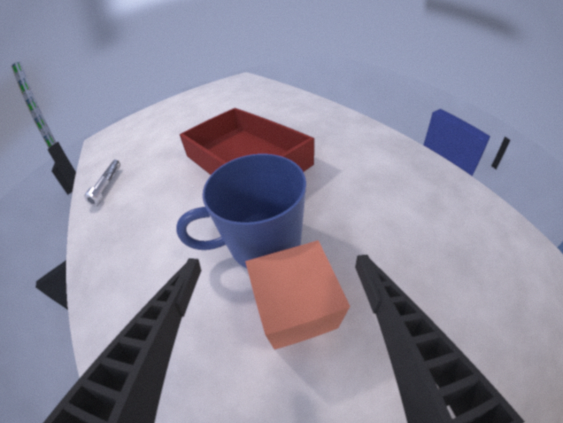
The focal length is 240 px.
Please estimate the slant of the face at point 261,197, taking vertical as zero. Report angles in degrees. approximately 4°
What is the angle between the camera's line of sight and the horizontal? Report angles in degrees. approximately 47°
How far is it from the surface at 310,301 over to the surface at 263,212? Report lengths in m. approximately 0.147m
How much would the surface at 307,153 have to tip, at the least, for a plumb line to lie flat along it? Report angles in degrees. approximately 0°
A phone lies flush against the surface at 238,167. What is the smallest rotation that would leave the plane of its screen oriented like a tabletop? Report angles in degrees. approximately 87°
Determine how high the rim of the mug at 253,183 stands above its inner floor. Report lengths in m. approximately 0.076m
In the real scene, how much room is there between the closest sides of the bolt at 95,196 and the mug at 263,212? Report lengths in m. approximately 0.224m
